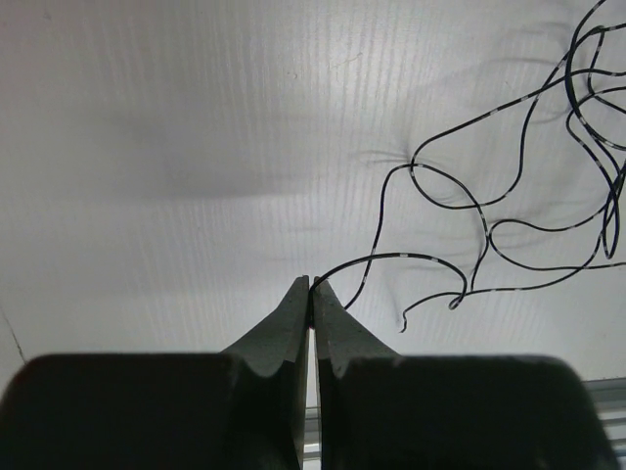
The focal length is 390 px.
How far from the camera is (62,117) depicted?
0.518ft

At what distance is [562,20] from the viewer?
16.7 centimetres

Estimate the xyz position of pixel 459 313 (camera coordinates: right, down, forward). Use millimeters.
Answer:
(91, 46, 242)

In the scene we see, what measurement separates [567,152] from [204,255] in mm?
197

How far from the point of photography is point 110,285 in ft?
0.652

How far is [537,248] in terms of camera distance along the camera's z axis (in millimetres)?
226

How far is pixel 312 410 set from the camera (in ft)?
0.333

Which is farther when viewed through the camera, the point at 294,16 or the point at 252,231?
the point at 252,231

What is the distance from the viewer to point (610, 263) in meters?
0.241

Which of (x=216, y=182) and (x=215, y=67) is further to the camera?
(x=216, y=182)

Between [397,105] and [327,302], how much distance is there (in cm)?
10.7

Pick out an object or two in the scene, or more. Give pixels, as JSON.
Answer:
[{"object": "loose black cable", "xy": [490, 211]}]

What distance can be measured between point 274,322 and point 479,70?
5.91 inches

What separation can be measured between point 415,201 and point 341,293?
66 mm

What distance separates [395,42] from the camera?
0.162 metres

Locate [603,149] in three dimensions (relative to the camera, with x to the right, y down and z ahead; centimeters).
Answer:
(15.3, -4.8, 20.1)

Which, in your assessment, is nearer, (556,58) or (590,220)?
(556,58)

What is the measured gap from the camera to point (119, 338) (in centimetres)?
21.5
